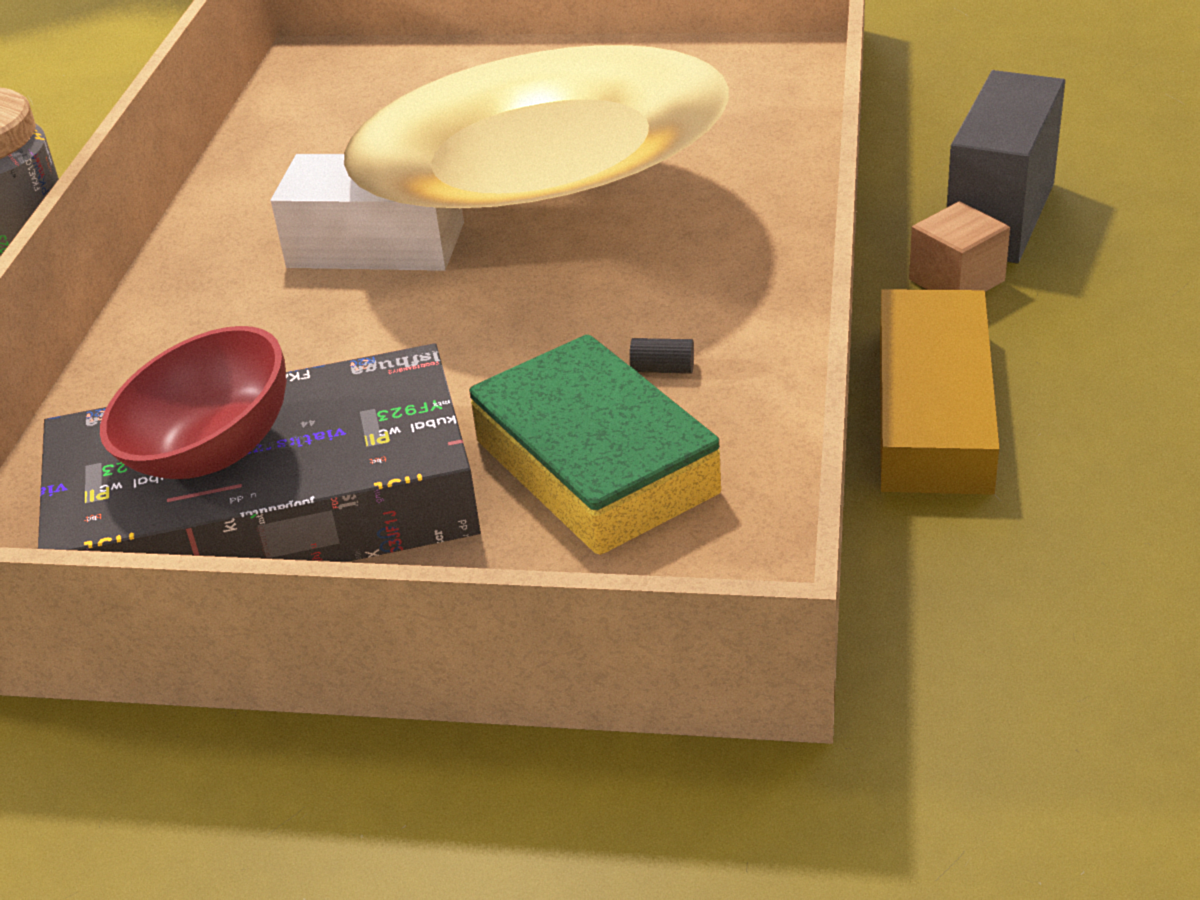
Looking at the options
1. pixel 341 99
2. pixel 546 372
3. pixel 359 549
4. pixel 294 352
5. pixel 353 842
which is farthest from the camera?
pixel 341 99

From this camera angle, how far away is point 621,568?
702mm

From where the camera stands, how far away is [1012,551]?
2.287ft

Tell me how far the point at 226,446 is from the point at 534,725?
0.554 ft

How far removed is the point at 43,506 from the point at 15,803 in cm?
13.1

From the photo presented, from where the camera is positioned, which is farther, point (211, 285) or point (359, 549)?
point (211, 285)

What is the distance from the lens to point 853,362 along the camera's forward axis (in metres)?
0.81

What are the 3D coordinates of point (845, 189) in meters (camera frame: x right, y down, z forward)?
(0.115, -0.122, 0.787)

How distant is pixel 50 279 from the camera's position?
0.83 meters

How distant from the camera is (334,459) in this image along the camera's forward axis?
2.338 ft

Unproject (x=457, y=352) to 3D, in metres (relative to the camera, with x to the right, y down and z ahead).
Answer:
(-0.071, -0.048, 0.832)

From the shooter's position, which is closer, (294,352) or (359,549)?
(359,549)

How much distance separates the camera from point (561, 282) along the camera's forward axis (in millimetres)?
874

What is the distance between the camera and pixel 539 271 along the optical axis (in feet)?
2.90

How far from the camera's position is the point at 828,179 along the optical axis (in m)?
0.94

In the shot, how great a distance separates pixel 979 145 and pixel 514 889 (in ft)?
1.47

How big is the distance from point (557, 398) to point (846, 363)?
13.5 centimetres
